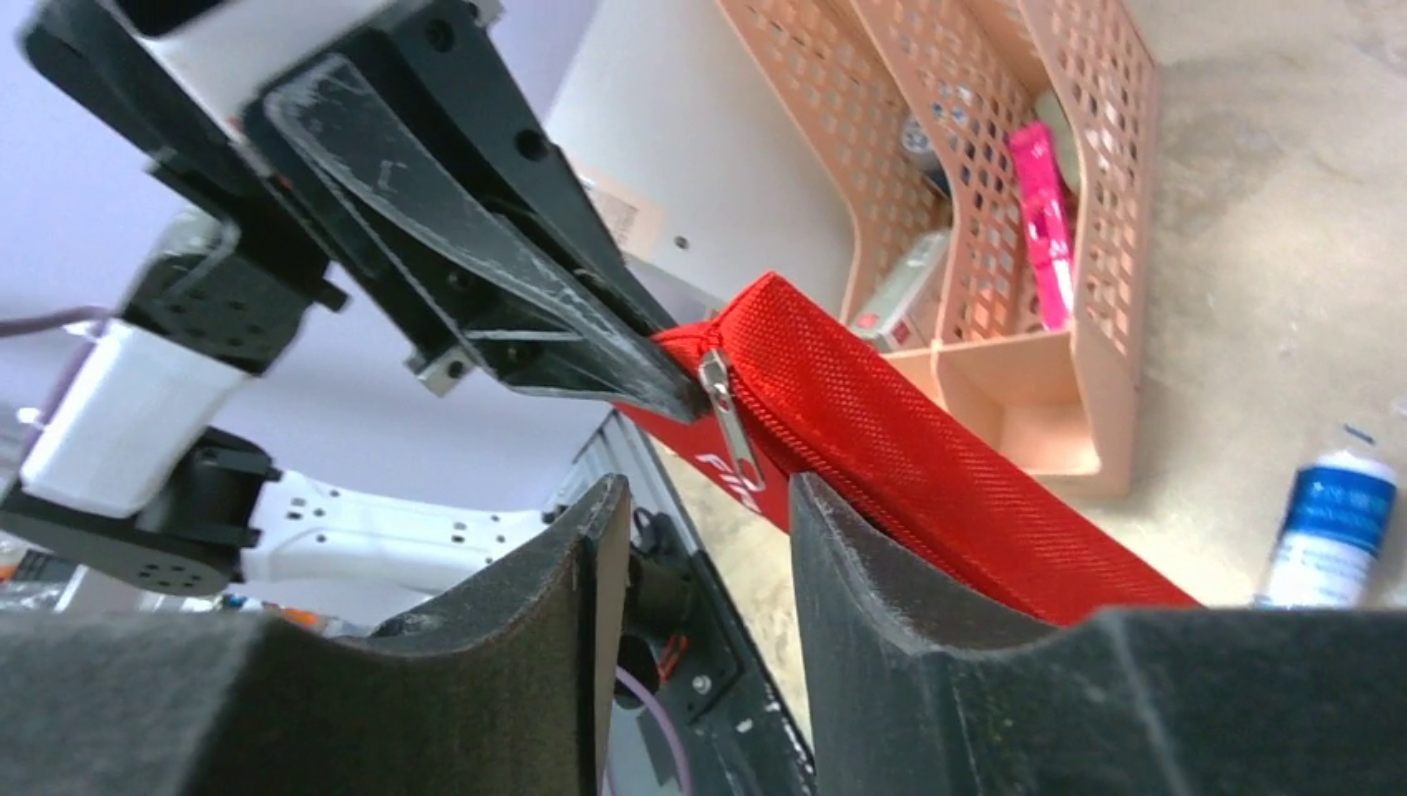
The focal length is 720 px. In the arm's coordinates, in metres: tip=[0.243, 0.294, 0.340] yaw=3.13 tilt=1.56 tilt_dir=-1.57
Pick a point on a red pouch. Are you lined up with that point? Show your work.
Red pouch: pixel (823, 413)
Going straight down, the gripper lands at: (1218, 744)
Offset right in the image ≈ 0.020 m (measured parallel to the ground, though from here the point appears left of the landing spot)
Offset up in the image ≈ 0.015 m
Image right, in the arm's axes = (cos(yaw), sin(yaw)) = (cos(3.13), sin(3.13)) = (-1.000, 0.012)
Image up, in the arm's axes = (-sin(yaw), cos(yaw)) = (-0.012, -1.000)
Move = offset right × image right + offset up × image up = 0.020 × (-1.000, 0.012) + 0.015 × (-0.012, -1.000) = (-0.020, -0.015) m
New position = tip + move = (0.243, 0.294) + (-0.020, -0.015) = (0.223, 0.279) m
Distance to move = √((-0.020)² + (-0.015)²) = 0.025 m
Lined up (within 0.02 m)? 0.025 ≥ 0.02, so no
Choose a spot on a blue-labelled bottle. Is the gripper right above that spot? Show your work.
Blue-labelled bottle: pixel (1346, 485)
Going straight down, the gripper lands at: (1218, 744)
Offset right in the image ≈ 0.094 m
Offset up in the image ≈ 0.086 m
Image right, in the arm's axes = (cos(yaw), sin(yaw)) = (cos(3.13), sin(3.13)) = (-1.000, 0.012)
Image up, in the arm's axes = (-sin(yaw), cos(yaw)) = (-0.012, -1.000)
Move = offset right × image right + offset up × image up = 0.094 × (-1.000, 0.012) + 0.086 × (-0.012, -1.000) = (-0.095, -0.085) m
New position = tip + move = (0.243, 0.294) + (-0.095, -0.085) = (0.148, 0.209) m
Distance to move = √((-0.095)² + (-0.085)²) = 0.127 m
Lined up (within 0.02 m)? 0.127 ≥ 0.02, so no
